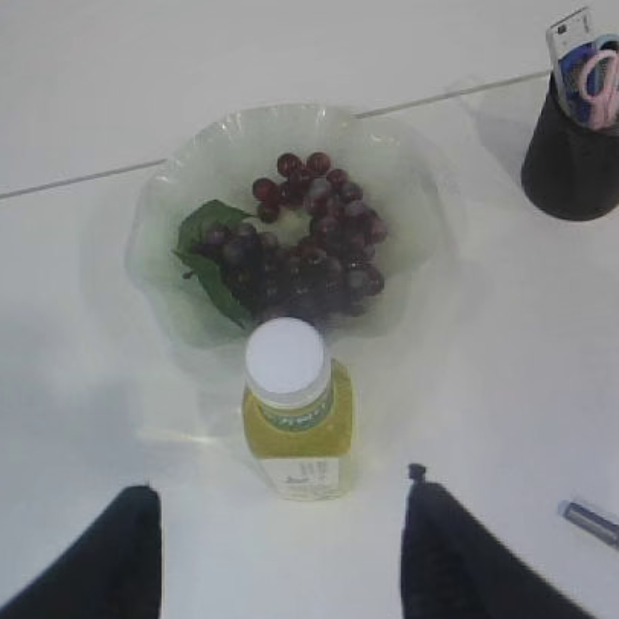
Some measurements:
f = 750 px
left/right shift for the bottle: 0.4 inches right
